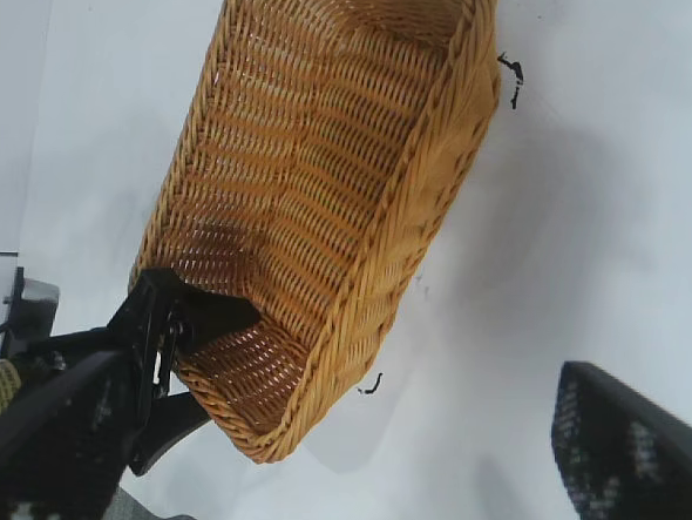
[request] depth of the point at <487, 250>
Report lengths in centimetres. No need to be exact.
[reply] Approx. 34 cm
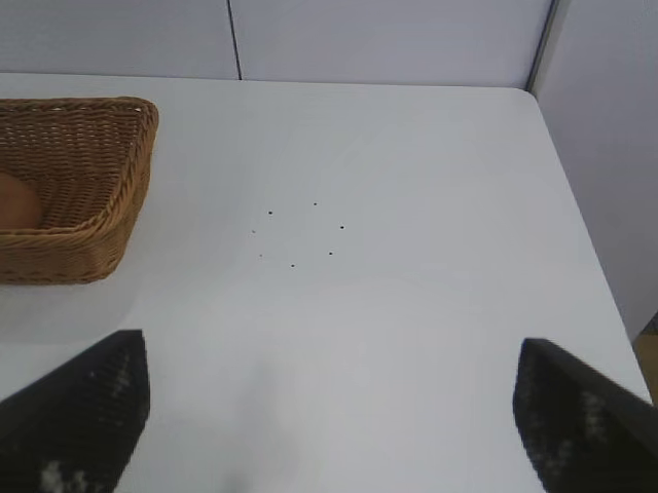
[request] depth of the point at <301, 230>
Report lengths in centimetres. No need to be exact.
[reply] Approx. 50 cm
